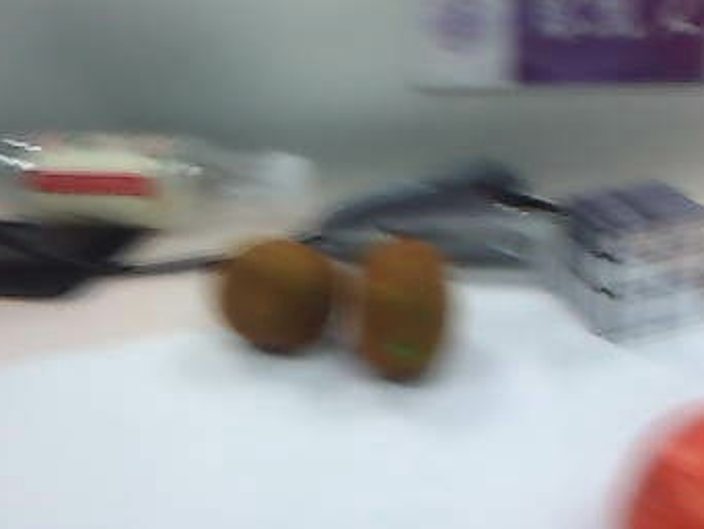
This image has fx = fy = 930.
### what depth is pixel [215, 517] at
Roughly 37.3 cm.

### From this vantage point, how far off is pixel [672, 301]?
45.1 cm, roughly.

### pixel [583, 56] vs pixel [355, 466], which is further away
It would be pixel [583, 56].

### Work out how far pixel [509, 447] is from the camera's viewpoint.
Maybe 38.9 cm.

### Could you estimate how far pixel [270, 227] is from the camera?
63.8 cm, roughly.

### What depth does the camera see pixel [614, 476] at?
It's roughly 36.5 cm from the lens.

